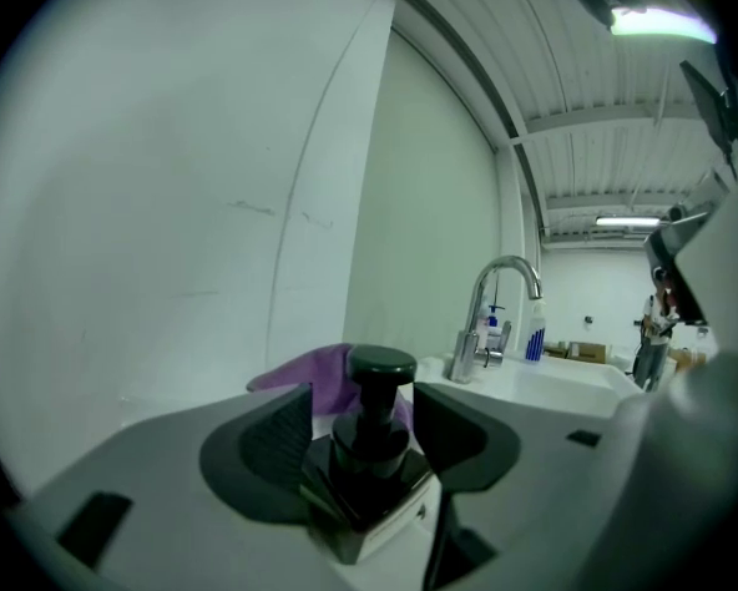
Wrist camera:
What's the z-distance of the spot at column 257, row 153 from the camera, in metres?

About 0.162 metres.

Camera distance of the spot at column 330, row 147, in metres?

About 0.216 metres.

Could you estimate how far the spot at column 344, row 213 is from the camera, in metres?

About 0.238 metres.

